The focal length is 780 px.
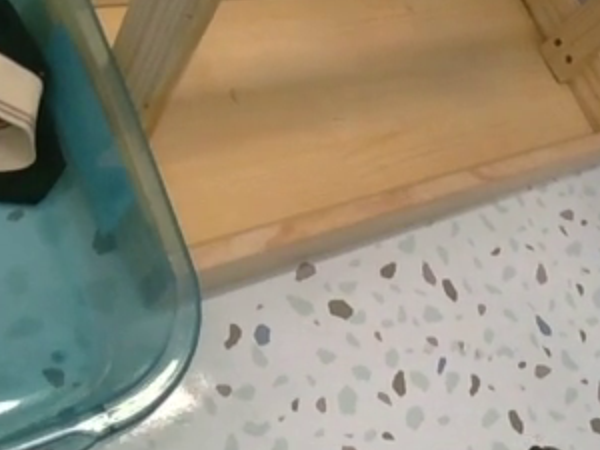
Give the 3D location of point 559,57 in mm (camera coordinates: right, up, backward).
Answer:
(274, 176, -838)

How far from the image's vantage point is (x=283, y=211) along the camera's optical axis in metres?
0.58

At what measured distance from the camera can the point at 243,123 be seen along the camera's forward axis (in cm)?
60.4

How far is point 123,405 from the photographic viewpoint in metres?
0.38

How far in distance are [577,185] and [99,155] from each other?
51.1cm

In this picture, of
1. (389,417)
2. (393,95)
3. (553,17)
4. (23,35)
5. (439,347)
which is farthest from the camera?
(553,17)

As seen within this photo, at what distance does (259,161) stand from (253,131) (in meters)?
0.03

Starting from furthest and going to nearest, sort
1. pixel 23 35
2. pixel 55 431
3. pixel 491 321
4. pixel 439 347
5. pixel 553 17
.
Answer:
pixel 553 17
pixel 491 321
pixel 439 347
pixel 23 35
pixel 55 431

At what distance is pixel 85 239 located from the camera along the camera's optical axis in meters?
0.50

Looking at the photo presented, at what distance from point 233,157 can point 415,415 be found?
0.763 ft

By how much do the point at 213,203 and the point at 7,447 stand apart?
250 mm

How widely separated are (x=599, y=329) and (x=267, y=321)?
0.35m

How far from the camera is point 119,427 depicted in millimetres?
374

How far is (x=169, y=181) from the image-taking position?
54.8 centimetres

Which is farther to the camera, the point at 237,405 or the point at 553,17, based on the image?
the point at 553,17

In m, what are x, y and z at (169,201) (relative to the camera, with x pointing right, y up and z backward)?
(-0.073, 0.012, -0.449)

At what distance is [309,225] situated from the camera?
529mm

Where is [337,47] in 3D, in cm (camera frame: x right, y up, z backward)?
(3.3, 15.1, -69.5)

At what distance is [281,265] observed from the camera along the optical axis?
1.828 feet

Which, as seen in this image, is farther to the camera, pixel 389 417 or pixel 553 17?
pixel 553 17

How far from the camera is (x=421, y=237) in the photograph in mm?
650

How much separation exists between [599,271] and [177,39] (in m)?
0.50

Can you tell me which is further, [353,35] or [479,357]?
[353,35]
